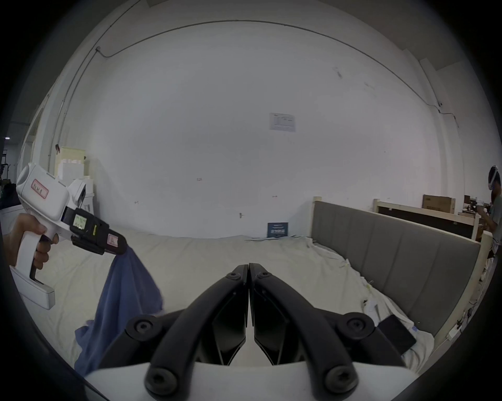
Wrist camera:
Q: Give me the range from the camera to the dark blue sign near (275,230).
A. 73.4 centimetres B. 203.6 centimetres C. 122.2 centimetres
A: C.
